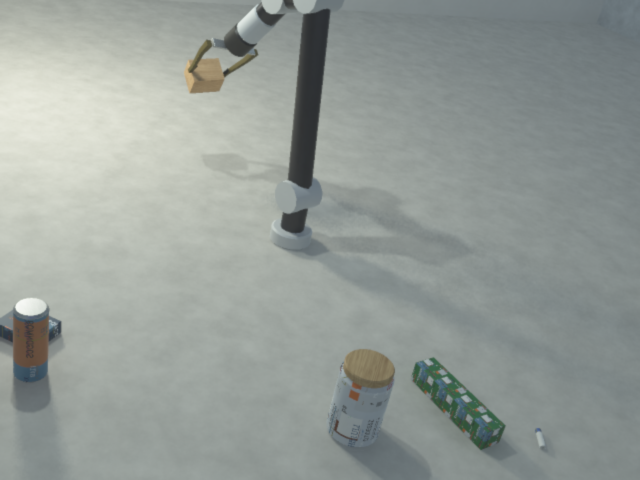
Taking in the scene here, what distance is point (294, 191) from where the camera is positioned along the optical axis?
171.2 cm

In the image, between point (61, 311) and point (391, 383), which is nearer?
point (391, 383)

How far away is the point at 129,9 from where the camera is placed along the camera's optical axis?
315.6 cm

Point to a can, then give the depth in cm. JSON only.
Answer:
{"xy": [30, 340], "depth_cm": 122.8}

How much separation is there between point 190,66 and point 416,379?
92.2 cm

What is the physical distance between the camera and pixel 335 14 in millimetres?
3708

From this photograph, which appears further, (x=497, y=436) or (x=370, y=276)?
(x=370, y=276)

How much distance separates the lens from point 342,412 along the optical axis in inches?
49.46

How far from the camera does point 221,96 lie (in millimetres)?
2524

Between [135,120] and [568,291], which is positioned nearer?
[568,291]

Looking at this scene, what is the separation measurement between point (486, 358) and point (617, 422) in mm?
264

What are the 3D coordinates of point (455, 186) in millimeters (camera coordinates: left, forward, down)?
(-386, 2260, -152)

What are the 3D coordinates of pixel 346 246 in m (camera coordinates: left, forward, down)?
(-0.062, 1.846, 0.015)

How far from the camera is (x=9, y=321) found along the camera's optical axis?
135.4cm

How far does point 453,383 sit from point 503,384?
5.76 inches

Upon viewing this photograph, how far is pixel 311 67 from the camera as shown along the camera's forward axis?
1.618m

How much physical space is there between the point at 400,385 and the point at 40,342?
627 millimetres

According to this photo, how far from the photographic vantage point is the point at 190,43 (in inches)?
115.31

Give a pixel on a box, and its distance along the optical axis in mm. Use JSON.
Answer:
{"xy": [458, 403], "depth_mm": 1365}
